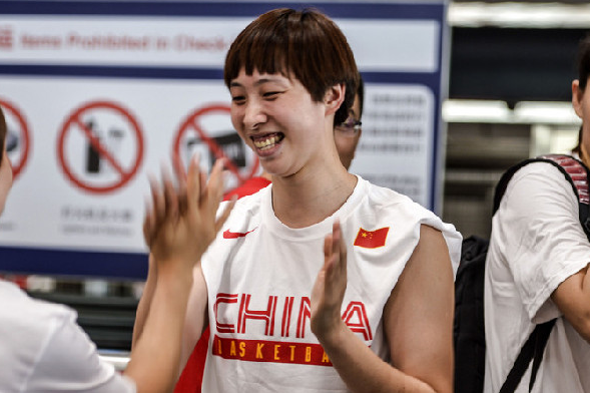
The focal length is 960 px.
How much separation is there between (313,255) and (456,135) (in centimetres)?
1240

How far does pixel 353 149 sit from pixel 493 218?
61 cm

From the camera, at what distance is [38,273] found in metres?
4.83

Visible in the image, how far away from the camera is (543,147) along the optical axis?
12.4 metres

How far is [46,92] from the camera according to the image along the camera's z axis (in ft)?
16.1

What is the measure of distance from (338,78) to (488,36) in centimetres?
457

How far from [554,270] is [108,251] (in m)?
3.20

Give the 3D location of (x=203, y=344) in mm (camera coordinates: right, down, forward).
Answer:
(-174, 283, 1834)

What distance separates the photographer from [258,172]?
458cm

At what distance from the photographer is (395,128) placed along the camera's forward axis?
4493 millimetres

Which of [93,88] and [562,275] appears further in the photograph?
[93,88]

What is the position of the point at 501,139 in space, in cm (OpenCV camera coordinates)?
(286, -78, 1350)

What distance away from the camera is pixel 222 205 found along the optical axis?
76.1 inches

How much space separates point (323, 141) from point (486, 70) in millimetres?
4543

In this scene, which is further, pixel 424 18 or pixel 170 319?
pixel 424 18

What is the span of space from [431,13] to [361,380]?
322 cm

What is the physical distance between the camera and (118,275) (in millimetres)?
4786

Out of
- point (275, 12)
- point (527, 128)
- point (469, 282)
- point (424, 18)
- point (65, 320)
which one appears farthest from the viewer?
point (527, 128)

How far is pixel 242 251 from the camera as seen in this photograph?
1.84m

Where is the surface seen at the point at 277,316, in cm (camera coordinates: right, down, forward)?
(-3, 22, 173)

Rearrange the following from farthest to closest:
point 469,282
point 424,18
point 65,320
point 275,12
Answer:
point 424,18, point 469,282, point 275,12, point 65,320

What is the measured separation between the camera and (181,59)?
474 centimetres

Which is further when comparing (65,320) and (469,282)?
(469,282)
